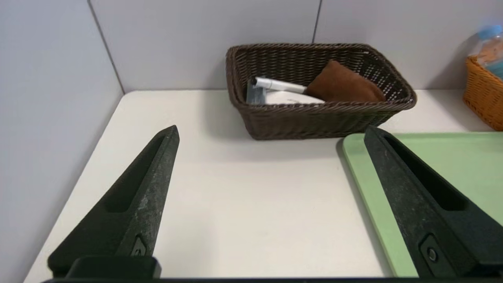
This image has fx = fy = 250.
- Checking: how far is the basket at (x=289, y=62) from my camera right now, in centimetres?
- I'd say 50.4 cm.
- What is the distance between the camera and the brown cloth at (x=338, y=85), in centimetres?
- I'd estimate 45.6 cm.
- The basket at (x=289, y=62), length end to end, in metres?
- My estimate is 0.290 m.
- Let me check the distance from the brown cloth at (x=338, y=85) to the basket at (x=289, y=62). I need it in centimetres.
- They're about 11.0 cm apart.
